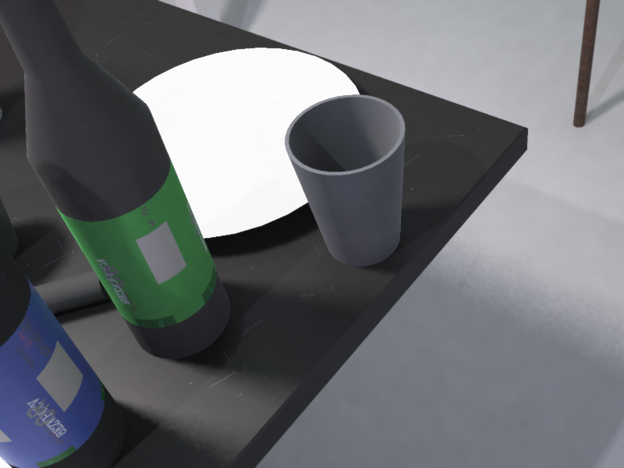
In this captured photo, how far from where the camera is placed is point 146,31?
0.87 m

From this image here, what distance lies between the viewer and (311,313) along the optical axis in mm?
562

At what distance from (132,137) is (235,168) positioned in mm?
255

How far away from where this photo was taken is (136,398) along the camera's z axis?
53.8 cm

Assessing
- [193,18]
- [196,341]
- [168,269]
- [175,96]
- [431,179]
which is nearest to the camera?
[168,269]

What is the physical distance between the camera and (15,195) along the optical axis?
0.71 m

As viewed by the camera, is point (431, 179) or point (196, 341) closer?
point (196, 341)

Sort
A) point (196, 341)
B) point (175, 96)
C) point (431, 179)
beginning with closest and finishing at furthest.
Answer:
point (196, 341), point (431, 179), point (175, 96)

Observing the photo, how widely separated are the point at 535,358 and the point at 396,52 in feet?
3.59

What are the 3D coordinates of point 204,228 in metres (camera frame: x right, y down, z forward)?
(-0.087, -0.004, 0.614)

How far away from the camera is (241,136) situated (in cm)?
70.8

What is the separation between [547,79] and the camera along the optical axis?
202.6 cm

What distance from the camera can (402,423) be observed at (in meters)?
1.43

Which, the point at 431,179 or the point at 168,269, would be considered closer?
the point at 168,269

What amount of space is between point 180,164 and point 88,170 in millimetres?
280

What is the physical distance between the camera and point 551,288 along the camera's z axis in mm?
1580

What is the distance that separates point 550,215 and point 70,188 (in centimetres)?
145.1

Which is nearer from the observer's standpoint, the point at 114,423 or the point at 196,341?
the point at 114,423

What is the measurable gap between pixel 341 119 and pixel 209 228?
0.467 ft

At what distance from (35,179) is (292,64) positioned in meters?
0.27

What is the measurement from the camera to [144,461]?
504mm

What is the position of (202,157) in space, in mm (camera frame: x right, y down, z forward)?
(-101, -70, 697)

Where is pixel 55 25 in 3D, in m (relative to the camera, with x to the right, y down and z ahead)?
(-0.130, -0.106, 0.384)
